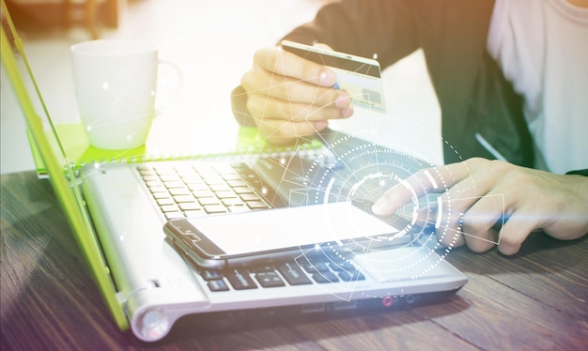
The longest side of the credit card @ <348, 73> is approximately 8.4 cm.
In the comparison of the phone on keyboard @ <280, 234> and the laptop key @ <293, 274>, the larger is the phone on keyboard.
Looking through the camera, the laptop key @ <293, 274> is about 45.6 cm away.
